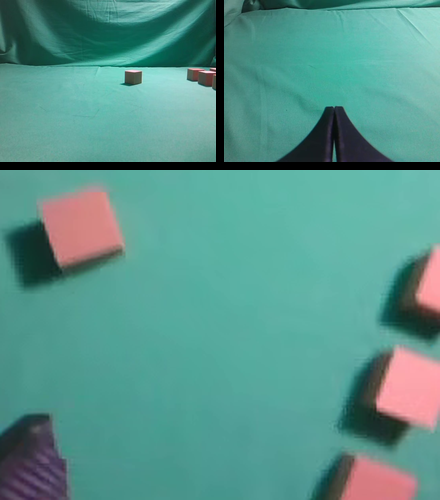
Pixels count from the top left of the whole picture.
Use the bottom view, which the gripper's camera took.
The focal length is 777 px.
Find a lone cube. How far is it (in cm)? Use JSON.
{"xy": [78, 229], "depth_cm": 34.6}
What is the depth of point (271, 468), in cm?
37.1
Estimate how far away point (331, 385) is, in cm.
38.1
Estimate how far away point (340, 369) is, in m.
0.383
